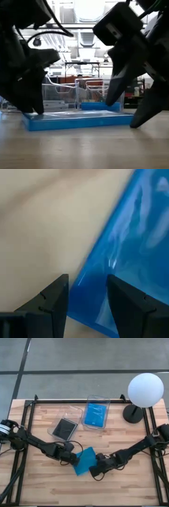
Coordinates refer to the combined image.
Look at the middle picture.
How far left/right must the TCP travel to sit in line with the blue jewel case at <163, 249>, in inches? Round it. I'd say 3 in right.
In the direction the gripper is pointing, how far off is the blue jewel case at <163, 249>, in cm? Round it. Roughly 3 cm.
